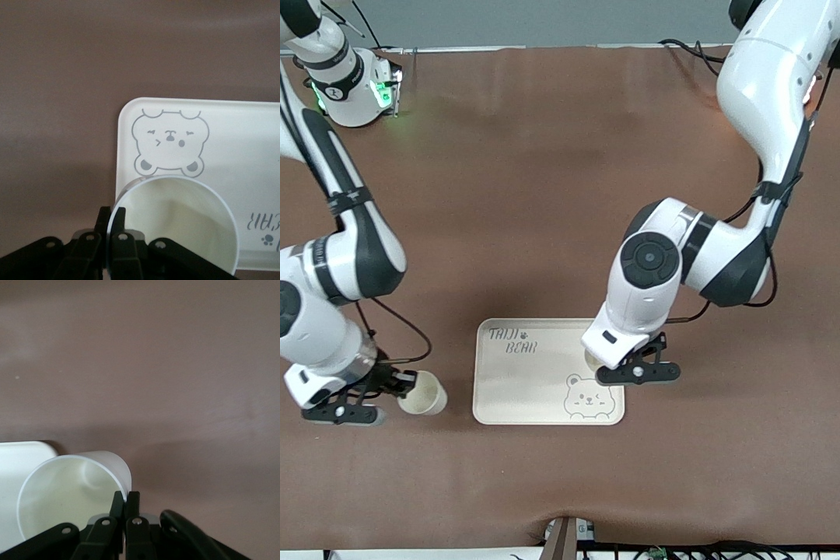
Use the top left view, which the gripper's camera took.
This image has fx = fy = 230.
What's the depth to the tray at (252, 134)?
Approximately 30.9 cm.
Distance, the tray at (252, 134) to the spot at (76, 69)?
Approximately 25.1 cm.
From the camera, how far is the spot at (206, 261)?
Approximately 9.9 cm.
